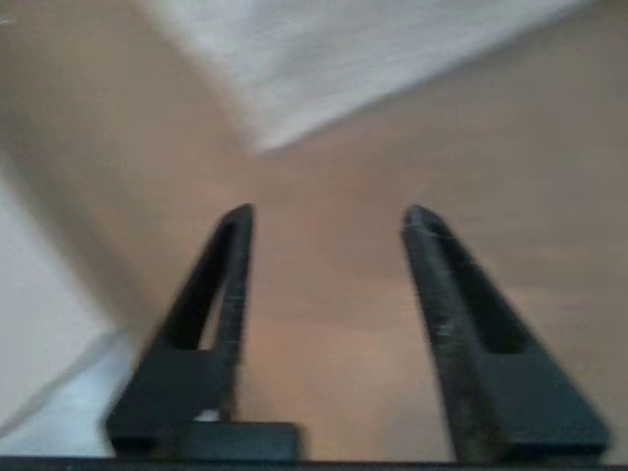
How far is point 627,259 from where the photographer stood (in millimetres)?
221

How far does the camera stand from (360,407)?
47.3 centimetres

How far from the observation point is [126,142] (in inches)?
17.55

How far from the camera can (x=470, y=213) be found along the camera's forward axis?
25.9 centimetres

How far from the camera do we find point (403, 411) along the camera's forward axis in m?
0.424

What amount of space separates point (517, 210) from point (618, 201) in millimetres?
46

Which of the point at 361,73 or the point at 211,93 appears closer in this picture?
the point at 361,73

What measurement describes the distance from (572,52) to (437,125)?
0.071 m

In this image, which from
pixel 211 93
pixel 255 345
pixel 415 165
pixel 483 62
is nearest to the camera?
pixel 483 62

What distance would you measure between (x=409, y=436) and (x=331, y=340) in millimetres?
131

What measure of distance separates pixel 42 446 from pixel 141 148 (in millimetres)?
423

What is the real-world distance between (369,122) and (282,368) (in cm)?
36.5

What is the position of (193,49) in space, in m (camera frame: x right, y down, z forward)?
(-0.090, -0.139, 0.311)

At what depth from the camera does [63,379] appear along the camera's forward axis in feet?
1.841

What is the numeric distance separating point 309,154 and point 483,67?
5.25 inches

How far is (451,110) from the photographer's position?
230mm

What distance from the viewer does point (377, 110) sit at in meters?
0.256

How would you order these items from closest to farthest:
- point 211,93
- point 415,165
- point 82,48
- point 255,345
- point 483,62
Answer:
1. point 483,62
2. point 415,165
3. point 211,93
4. point 82,48
5. point 255,345

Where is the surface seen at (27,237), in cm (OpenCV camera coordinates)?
(-38.8, 0.2, 55.5)

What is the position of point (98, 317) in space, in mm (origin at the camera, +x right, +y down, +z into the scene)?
(-314, 119, 600)

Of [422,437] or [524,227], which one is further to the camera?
[422,437]

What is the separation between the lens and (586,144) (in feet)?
0.666
